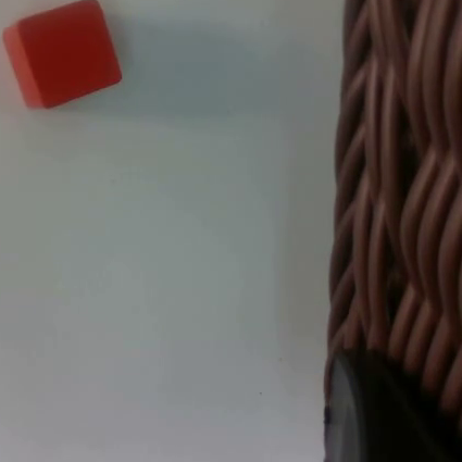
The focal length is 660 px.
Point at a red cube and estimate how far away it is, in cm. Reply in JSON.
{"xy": [62, 52], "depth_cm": 21.9}
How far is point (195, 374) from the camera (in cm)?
29.0
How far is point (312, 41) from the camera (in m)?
0.288
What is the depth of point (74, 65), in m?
0.221
